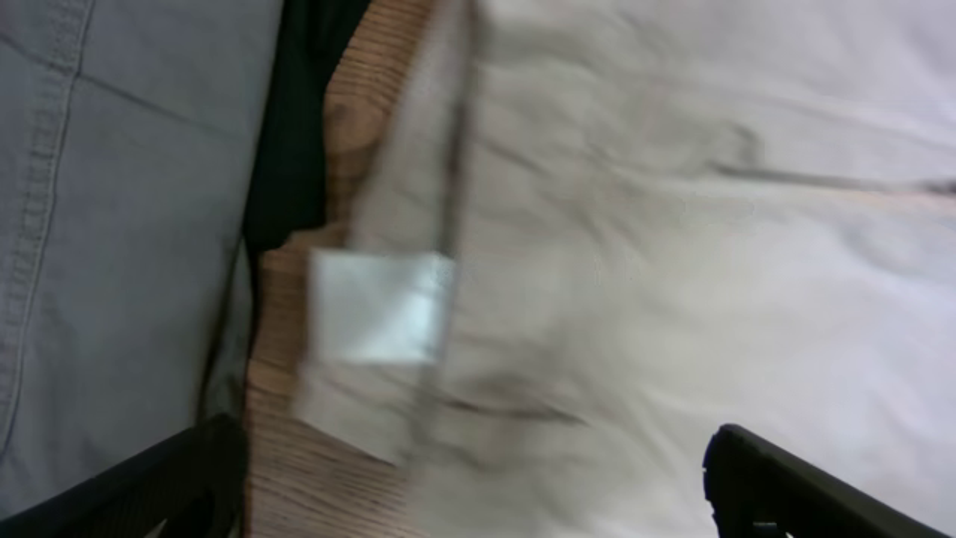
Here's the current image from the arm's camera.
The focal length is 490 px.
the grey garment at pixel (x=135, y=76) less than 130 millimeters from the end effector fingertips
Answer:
nope
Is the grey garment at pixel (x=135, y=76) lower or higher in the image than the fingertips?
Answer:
higher
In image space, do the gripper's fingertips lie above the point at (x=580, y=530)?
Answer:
yep
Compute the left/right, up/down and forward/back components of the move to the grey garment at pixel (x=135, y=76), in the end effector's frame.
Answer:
left: 127 millimeters / up: 59 millimeters / forward: 120 millimeters
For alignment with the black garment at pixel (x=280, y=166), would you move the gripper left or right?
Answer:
left
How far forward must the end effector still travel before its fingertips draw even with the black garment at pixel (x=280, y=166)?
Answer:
118 millimeters
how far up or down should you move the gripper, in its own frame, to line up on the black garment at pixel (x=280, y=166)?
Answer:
up: 25 millimeters
